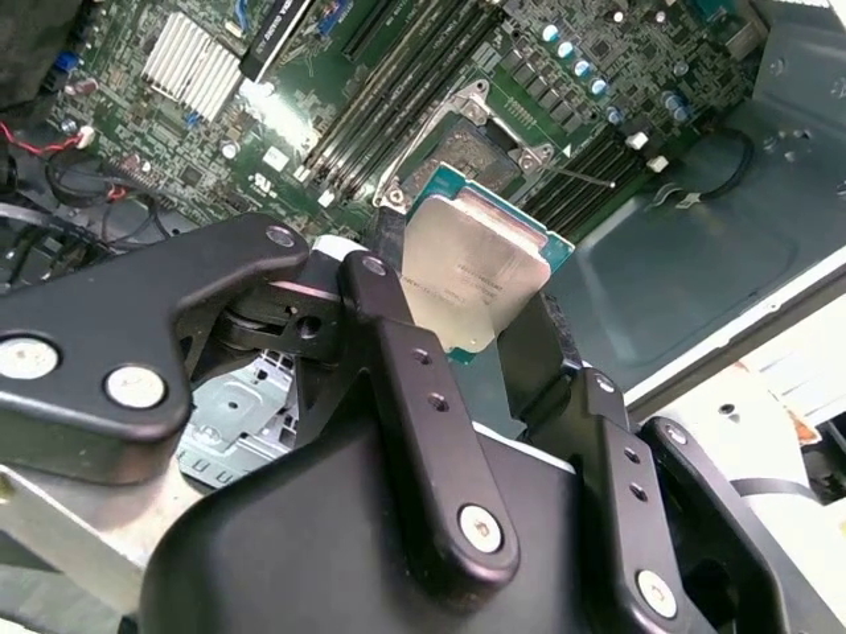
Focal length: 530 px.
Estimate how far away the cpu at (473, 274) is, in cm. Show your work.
Actual size ≈ 4.1 cm
Edges: (405, 228), (522, 307)
Apparent size = √((522 - 405)² + (307 - 228)²) = 141 px
Depth = focal length × actual size / apparent size = 530 × 4.1 / 141 = 15.4 cm
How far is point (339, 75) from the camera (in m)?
0.30
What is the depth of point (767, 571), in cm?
8.4
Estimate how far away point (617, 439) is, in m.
0.10
